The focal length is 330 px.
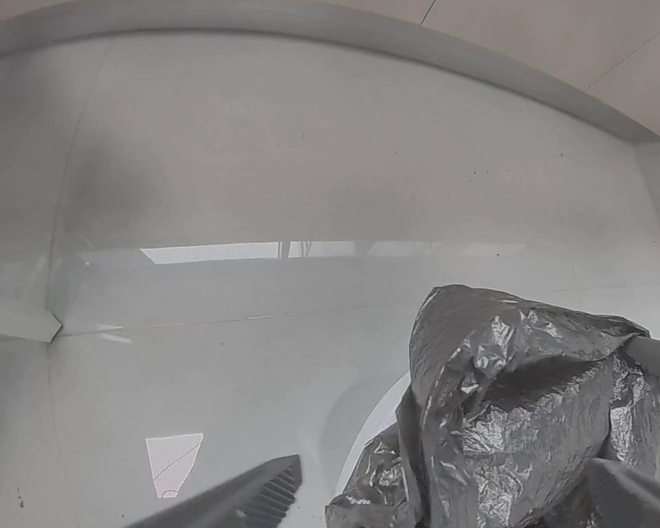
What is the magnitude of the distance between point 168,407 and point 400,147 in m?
0.463

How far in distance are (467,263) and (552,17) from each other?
424mm

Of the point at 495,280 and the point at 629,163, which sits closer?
the point at 495,280

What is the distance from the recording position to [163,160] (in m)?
0.424

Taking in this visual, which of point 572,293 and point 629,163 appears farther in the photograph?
point 629,163

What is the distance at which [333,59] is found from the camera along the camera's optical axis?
20.65 inches

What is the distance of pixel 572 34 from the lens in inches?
15.26

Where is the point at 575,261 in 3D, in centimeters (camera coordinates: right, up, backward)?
(45.7, 1.6, -50.5)

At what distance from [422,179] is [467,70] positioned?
29.8cm

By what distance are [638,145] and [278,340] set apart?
3.588ft

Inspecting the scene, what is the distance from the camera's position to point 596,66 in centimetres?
43.4

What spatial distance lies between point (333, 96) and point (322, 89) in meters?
0.022

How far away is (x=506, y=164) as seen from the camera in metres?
0.533

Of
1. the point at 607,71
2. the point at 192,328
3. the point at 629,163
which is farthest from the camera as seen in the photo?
the point at 629,163

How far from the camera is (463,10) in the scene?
397 millimetres

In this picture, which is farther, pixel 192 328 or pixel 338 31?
pixel 338 31

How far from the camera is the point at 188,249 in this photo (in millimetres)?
397

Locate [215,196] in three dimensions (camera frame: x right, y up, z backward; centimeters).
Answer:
(-14.5, 8.4, -42.2)

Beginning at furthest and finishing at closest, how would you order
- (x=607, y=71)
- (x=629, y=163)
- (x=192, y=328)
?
(x=629, y=163)
(x=607, y=71)
(x=192, y=328)

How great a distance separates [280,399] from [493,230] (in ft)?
1.314

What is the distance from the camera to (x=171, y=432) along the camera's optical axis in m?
0.333

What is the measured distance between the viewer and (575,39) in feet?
1.291

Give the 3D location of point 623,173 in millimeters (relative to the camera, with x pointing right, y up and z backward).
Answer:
(755, 276, -637)
